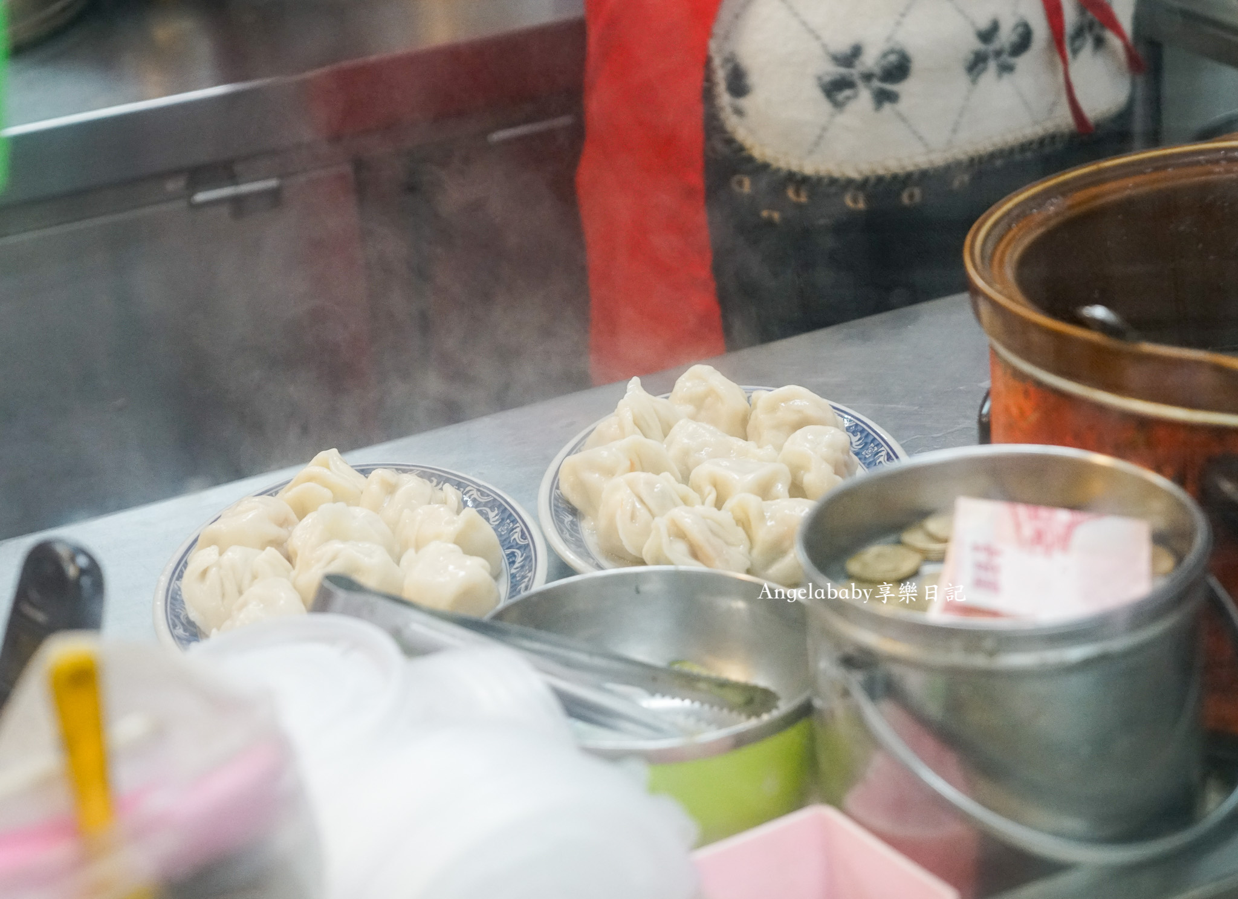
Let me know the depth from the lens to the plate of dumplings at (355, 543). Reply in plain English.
The camera sees the plate of dumplings at (355, 543) at a depth of 1.005m.
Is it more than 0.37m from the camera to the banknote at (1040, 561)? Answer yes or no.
Yes
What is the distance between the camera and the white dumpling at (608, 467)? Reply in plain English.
The camera is separated from the white dumpling at (608, 467) by 1.062m.
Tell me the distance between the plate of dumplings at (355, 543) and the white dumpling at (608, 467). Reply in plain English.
From the plate of dumplings at (355, 543) to the white dumpling at (608, 467) it is 0.154m.
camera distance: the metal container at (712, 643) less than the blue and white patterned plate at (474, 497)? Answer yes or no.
Yes
